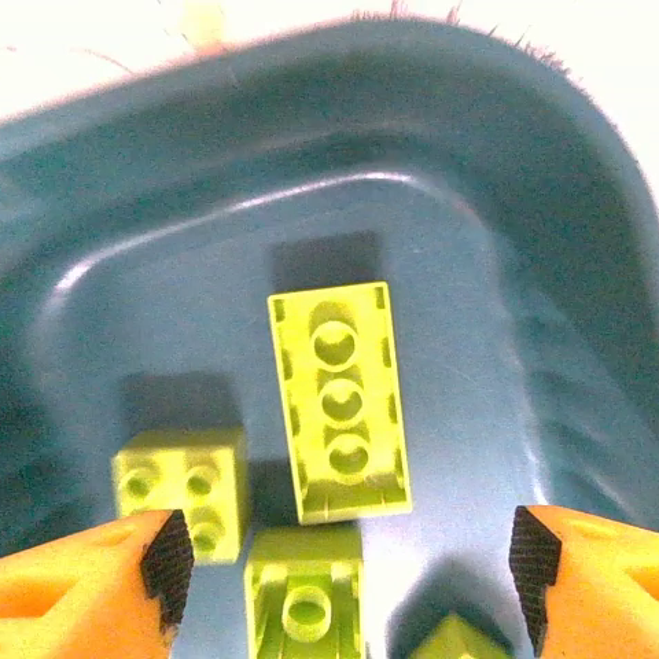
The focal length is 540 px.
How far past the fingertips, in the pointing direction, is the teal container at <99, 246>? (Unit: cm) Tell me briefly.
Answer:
Looks like 7.2 centimeters.
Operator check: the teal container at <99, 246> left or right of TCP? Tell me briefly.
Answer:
Confirmed: left.
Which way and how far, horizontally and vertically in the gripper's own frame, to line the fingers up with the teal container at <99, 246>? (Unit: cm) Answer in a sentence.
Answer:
Move the gripper 6.8 centimeters to the left and 3.1 centimeters up.
